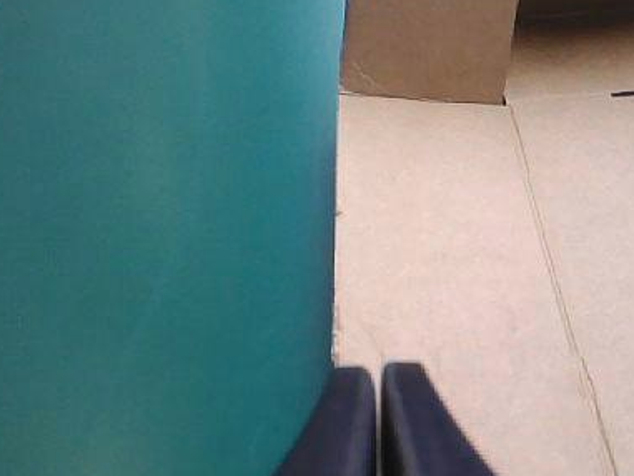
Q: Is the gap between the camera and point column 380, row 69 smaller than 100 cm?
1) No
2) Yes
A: 2) Yes
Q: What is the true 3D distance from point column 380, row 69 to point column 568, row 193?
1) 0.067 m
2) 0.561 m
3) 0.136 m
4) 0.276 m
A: 3) 0.136 m
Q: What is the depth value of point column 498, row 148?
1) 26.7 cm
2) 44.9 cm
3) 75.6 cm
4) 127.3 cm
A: 2) 44.9 cm
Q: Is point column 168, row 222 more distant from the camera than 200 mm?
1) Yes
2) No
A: 1) Yes
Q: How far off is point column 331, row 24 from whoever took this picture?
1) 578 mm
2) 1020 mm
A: 1) 578 mm
